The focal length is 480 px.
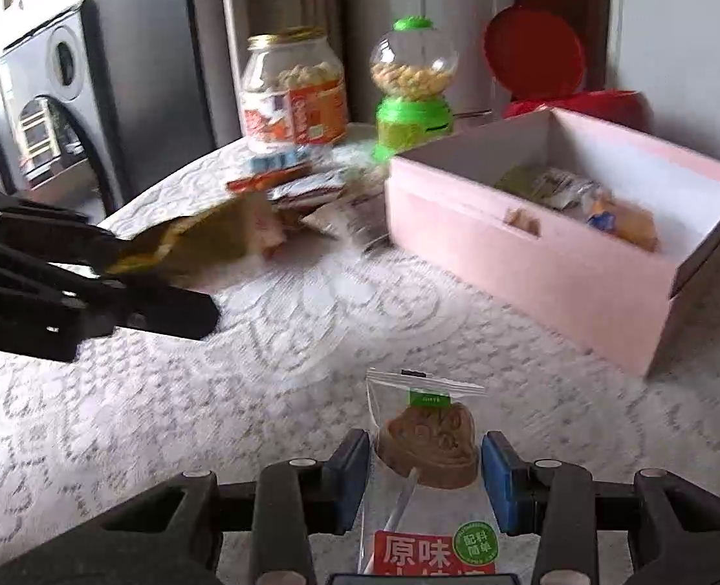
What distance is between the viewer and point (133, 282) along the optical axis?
5.75 inches

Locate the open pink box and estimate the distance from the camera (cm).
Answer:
(546, 273), 24.2 cm

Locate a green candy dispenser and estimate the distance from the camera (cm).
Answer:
[414,86], 42.4 cm

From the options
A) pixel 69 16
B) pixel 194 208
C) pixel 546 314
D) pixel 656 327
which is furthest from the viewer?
pixel 69 16

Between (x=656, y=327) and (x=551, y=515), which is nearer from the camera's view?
(x=551, y=515)

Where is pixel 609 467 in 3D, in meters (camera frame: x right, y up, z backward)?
(0.107, -0.075, -0.179)

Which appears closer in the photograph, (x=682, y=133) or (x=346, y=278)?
(x=346, y=278)

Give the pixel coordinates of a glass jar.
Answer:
(294, 86)

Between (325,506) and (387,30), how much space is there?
89.9cm

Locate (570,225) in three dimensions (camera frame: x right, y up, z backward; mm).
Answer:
(101, 34, -218)

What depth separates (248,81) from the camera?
504 mm

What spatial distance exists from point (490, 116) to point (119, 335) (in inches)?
31.17

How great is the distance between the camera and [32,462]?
208mm

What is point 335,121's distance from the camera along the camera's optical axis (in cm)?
52.9

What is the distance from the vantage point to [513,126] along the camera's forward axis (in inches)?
14.79

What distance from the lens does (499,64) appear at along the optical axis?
750 millimetres

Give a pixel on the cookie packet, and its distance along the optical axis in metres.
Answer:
[424, 448], 0.128 metres

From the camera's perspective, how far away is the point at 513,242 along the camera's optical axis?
253 mm

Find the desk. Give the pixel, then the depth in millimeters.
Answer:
(158, 422), 228 millimeters

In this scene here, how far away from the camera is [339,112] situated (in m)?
0.532

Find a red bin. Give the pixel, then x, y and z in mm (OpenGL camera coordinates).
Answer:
[553,79], at (332, 388, -756)

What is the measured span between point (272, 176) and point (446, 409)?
1.063 ft

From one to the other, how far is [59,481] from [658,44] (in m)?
1.051
